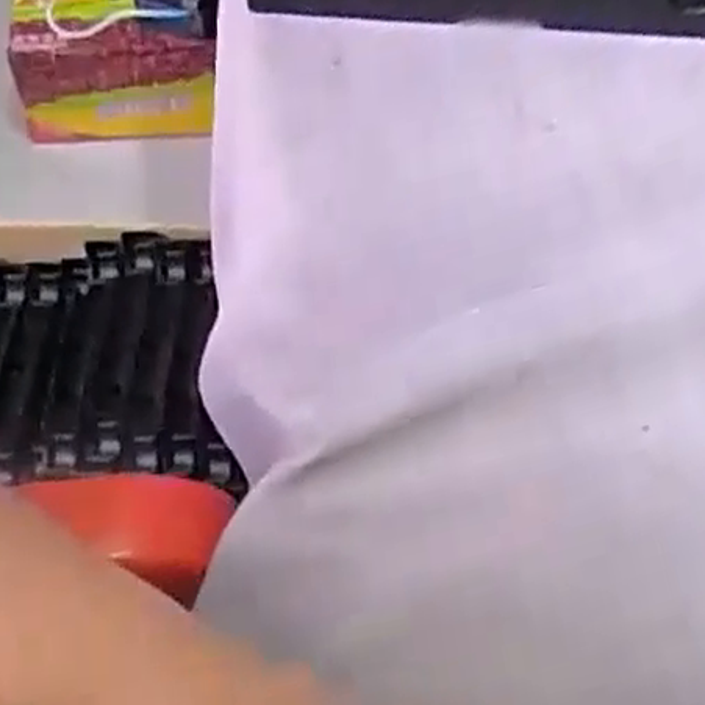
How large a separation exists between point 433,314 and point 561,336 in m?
0.04

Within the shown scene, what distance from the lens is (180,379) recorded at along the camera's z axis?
0.76 metres

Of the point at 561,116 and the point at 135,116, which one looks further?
the point at 135,116

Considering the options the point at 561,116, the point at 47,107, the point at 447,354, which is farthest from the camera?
the point at 47,107

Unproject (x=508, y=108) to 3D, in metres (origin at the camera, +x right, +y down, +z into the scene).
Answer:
(0.057, -0.089, 0.398)

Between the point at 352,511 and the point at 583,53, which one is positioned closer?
the point at 352,511

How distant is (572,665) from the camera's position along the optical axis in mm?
293

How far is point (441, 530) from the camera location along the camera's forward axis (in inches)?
12.20

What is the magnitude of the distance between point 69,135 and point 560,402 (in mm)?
909

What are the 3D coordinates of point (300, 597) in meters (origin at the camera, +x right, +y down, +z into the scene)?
(-0.013, 0.065, 0.302)

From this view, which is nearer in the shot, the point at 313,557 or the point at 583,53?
the point at 313,557

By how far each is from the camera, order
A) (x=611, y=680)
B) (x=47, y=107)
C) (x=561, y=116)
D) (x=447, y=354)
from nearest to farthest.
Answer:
(x=611, y=680)
(x=447, y=354)
(x=561, y=116)
(x=47, y=107)

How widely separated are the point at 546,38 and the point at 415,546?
0.22 m

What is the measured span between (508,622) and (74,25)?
89.9cm

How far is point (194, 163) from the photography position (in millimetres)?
1149

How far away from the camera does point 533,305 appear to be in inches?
13.49

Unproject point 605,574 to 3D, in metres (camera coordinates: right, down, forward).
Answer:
(0.069, 0.060, 0.303)

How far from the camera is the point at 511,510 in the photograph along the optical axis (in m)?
0.31

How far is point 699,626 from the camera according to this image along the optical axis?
0.29 metres

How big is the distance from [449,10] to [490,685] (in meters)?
0.26

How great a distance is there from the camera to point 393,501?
31.3cm

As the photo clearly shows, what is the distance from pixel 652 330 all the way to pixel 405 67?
0.476ft

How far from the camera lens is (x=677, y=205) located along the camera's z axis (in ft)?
1.22
